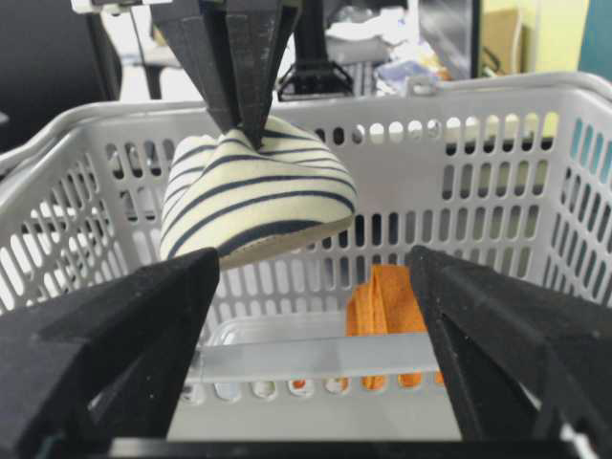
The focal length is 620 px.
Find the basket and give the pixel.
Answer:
[478, 172]

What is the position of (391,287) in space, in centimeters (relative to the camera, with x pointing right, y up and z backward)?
(6.7, -3.6, -46.4)

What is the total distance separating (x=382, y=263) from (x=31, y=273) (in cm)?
27.4

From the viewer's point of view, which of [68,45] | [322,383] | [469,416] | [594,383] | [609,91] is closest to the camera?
[594,383]

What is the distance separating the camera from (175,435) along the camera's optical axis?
28.8 centimetres

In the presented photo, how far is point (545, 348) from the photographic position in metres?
0.091

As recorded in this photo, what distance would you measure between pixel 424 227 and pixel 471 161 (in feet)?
0.244

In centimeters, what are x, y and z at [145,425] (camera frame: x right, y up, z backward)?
(-3.1, -3.7, -12.2)

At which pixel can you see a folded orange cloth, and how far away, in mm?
(382, 306), 448 mm

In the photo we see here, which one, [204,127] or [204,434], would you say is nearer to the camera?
[204,434]

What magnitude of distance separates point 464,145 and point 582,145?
0.279ft

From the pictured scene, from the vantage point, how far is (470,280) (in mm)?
120

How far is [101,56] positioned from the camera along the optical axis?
1.092 m

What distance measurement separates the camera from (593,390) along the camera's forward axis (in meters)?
0.079

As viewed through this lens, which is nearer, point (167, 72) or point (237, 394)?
point (237, 394)

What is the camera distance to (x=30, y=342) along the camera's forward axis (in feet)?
0.281

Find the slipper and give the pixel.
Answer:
[259, 191]

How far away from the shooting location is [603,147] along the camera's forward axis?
0.430 metres

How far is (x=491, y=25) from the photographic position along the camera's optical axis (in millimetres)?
1859

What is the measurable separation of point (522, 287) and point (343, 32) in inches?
50.98
